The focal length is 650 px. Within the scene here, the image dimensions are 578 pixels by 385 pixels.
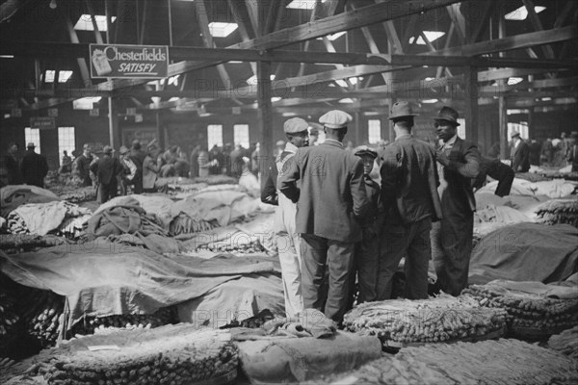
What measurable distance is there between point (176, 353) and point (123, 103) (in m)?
21.2

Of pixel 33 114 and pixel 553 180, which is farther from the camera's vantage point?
pixel 33 114

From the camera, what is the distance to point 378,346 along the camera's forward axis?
4527 mm

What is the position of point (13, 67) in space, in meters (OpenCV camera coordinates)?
(-9.17, -4.15, 21.55)

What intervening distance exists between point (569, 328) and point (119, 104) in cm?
2060

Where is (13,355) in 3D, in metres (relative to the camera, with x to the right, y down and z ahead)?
(-2.32, 1.38, 5.48)

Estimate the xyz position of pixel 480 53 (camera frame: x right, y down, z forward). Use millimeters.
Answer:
(3614, -2631, 12250)

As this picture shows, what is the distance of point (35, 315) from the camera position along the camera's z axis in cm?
548

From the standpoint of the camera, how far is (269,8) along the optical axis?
36.0ft

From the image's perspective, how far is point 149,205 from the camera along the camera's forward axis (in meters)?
9.37

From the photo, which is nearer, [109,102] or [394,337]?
[394,337]

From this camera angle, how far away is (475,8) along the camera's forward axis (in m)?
14.0

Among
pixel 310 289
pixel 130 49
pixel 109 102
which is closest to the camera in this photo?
pixel 310 289

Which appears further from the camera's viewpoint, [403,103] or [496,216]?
[496,216]

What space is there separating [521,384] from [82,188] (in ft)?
39.3

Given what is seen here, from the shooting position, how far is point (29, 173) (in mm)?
13367

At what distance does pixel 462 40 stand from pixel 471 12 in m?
1.10

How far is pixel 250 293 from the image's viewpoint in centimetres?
566

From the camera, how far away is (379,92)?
1967cm

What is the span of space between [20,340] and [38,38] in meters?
16.6

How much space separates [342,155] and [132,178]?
9.03 meters

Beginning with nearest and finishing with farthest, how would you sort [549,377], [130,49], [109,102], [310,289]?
[549,377] < [310,289] < [130,49] < [109,102]

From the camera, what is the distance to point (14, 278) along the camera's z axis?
5.53m
